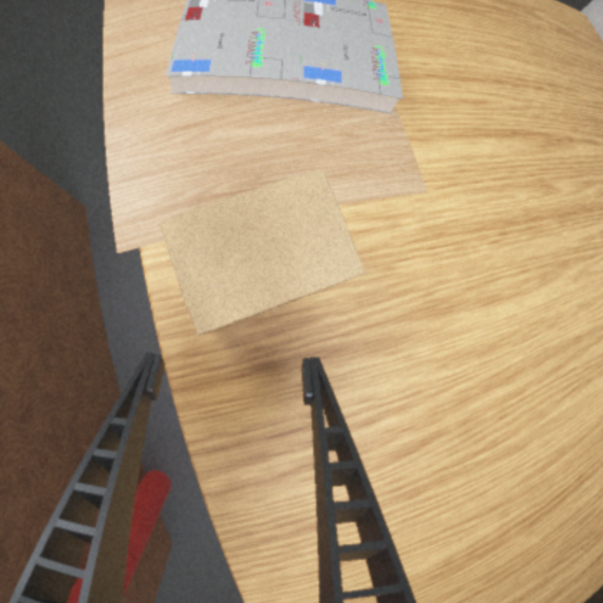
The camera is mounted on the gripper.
<question>please estimate depth for the book at (286,46)
[millimeters] Roughly is fine. Digits only.</question>
<answer>255</answer>
<question>how far away is the box at (260,250) from the camera in this shot
[millimeters] Roughly is fine. Digits only.</question>
<answer>185</answer>
<question>depth check: point (570,335) vs point (13,351), which is farther</question>
<answer>point (13,351)</answer>
<question>Point (124,264) is how far from the camera (millimeters)? Roughly is fine. Digits only.</question>
<answer>945</answer>
<question>What's the spatial distance between the book at (286,46) and the box at (260,250) (millimeters)? Roughly is fine. Digits only.</question>
<answer>209</answer>
<question>Depth to point (224,310), please. [millimeters] Roughly is fine. Digits only.</question>
<answer>180</answer>
<question>Compute the depth of point (343,236) in camera coordinates. [millimeters] Roughly is fine. Digits only.</question>
<answer>193</answer>
<question>Which is the closer of the two, point (438,454) or point (524,2)?</question>
<answer>point (438,454)</answer>
